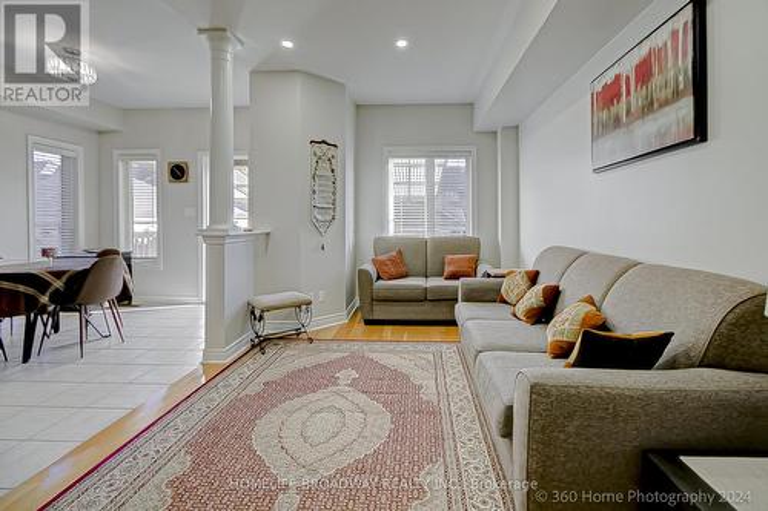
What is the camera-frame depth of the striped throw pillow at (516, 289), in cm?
369.2
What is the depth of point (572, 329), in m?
2.270
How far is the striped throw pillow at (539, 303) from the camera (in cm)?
306.4
